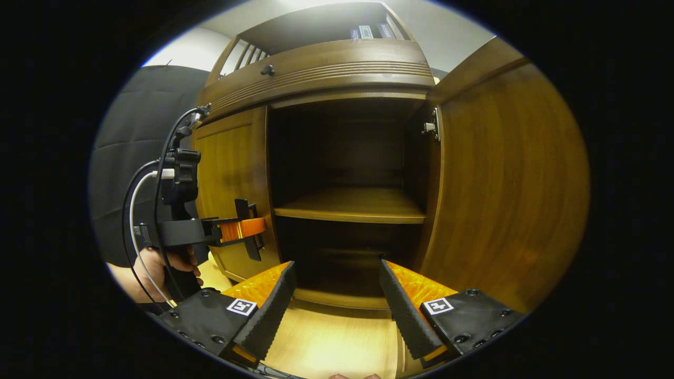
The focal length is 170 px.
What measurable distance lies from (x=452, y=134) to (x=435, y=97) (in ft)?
0.236

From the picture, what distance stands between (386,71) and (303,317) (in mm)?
695

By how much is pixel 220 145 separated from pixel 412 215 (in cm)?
39.5

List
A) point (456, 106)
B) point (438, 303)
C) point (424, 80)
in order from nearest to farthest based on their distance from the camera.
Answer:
point (438, 303) < point (456, 106) < point (424, 80)

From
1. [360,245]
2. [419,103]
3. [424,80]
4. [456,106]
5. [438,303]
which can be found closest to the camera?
[438,303]

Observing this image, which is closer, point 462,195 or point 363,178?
point 462,195

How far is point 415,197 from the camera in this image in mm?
341

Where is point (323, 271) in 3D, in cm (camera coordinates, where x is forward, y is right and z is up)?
(50.2, -5.0, -29.2)

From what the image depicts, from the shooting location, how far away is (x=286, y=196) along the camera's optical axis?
0.361 metres

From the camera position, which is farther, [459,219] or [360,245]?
[360,245]

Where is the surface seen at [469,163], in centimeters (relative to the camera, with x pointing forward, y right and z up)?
(12.6, 12.8, 3.3)

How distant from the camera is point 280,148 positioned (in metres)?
0.309

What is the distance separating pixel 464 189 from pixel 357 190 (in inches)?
14.01

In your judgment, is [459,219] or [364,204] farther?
[364,204]

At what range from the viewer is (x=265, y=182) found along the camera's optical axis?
27.2cm

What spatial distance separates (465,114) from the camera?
0.371ft

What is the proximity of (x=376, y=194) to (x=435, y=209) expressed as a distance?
0.223 meters

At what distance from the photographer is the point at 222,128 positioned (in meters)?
0.260

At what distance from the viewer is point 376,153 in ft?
1.824

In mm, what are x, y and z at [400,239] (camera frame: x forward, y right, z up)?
(539, 219, -181)

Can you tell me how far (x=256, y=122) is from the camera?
0.806 feet

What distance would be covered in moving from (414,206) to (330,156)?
1.234 feet

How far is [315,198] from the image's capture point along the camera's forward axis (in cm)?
39.3
